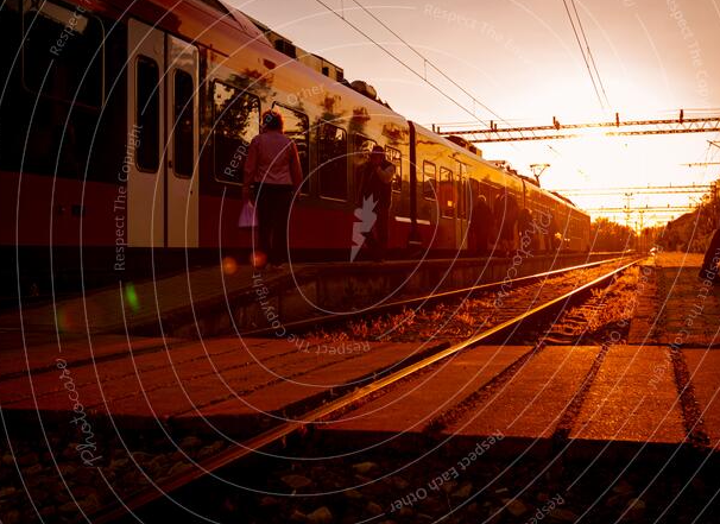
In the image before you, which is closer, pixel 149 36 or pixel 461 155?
pixel 149 36

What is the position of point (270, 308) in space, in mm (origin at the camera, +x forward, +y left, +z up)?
(8019, 900, -464)

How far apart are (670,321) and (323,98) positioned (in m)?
6.35

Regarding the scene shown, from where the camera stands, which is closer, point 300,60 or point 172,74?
point 172,74

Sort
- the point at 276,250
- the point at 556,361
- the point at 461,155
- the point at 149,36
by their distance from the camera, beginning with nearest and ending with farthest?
the point at 556,361 < the point at 149,36 < the point at 276,250 < the point at 461,155

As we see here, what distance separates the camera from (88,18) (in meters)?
7.05

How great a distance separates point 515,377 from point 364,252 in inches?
371

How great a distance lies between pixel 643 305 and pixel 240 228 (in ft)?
15.3

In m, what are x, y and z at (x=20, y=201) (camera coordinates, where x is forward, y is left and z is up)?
(6.37, 2.70, 0.48)

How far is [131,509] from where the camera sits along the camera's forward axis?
2280mm

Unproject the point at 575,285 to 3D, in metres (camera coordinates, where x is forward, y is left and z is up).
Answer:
(15.02, -4.06, -0.45)

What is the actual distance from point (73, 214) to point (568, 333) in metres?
4.53

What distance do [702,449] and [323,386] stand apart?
6.25ft

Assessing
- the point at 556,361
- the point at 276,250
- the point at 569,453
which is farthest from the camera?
the point at 276,250

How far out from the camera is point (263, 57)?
32.5 feet

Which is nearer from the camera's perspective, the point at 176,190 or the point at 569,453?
the point at 569,453

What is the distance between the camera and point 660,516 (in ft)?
7.78

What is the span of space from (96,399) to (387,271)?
7.99 m

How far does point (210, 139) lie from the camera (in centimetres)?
895

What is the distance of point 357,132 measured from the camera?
1307cm

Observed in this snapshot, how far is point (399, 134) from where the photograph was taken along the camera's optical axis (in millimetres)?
15355

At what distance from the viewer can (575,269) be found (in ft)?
79.8

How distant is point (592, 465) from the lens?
106 inches
